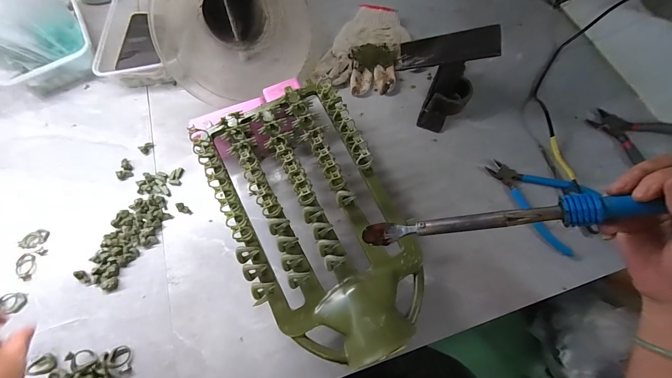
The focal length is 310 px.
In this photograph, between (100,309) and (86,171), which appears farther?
(86,171)

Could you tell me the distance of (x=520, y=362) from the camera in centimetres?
101.0

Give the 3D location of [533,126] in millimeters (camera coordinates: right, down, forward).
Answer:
(307, -97, 480)

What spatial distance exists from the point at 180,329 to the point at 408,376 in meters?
0.31

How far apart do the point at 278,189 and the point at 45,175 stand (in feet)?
1.23

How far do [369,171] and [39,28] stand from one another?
0.57 meters

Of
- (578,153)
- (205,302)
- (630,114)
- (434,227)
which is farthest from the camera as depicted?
(630,114)

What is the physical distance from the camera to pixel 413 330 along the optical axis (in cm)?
32.6

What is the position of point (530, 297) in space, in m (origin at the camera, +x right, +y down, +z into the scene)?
(0.235, 0.132, 0.373)

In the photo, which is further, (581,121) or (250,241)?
(581,121)

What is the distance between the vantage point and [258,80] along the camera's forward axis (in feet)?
1.62

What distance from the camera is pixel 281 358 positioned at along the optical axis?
0.36m

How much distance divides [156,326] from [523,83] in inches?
26.39

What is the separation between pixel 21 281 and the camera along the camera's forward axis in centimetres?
40.7

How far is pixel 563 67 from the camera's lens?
20.75 inches

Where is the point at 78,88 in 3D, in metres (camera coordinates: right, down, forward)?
(-0.458, -0.179, 0.550)

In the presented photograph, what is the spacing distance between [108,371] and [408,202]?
0.42 meters

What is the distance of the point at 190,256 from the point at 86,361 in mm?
156

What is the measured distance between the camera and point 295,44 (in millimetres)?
487

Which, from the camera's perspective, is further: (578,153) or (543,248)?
(578,153)

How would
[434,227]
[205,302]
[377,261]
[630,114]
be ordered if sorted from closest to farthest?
1. [434,227]
2. [377,261]
3. [205,302]
4. [630,114]

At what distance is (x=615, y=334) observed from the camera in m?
0.69

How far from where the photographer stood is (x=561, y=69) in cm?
52.6
